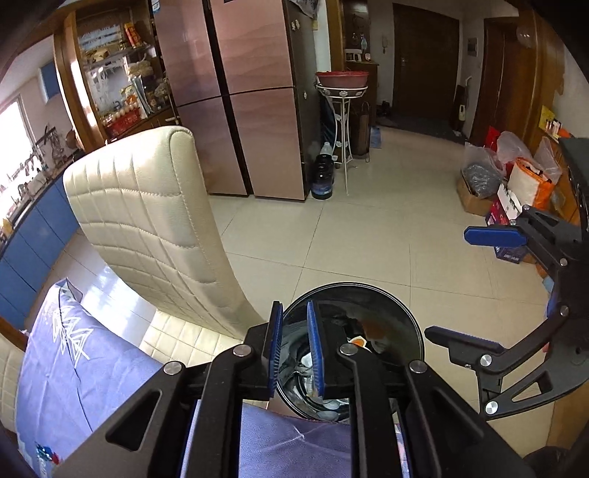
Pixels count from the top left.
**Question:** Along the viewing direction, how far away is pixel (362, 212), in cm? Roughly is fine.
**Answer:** roughly 140 cm

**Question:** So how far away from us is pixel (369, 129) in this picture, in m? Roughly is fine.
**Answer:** roughly 1.61 m

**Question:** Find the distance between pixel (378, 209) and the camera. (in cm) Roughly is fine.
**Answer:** roughly 141 cm

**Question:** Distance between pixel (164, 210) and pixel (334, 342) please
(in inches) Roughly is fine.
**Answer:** roughly 8 in

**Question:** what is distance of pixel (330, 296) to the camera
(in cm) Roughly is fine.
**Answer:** roughly 35 cm

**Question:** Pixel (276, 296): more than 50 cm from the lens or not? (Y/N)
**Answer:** Y

